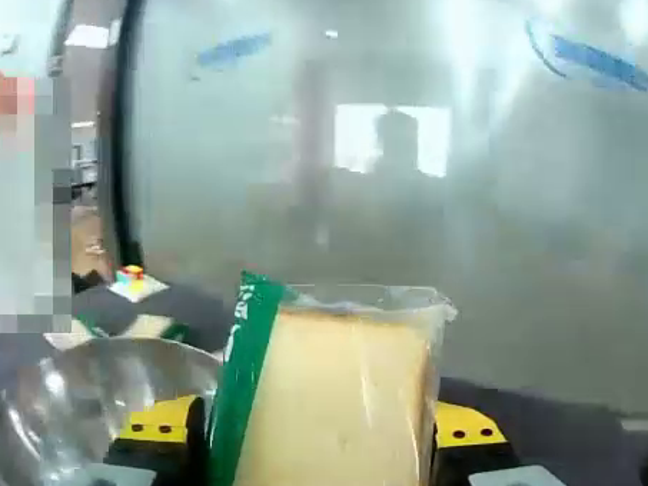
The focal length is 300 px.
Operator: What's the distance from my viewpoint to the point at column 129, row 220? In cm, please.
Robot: It's about 76.8 cm away.
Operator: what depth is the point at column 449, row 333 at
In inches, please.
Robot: About 17.2 in from the camera.
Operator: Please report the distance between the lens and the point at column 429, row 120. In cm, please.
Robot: About 38.0 cm.
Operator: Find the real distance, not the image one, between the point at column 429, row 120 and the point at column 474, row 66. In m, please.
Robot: The distance is about 0.109 m.
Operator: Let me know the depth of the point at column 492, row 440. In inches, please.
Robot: 2.6 in from the camera.
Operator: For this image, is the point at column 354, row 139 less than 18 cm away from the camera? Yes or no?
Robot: No
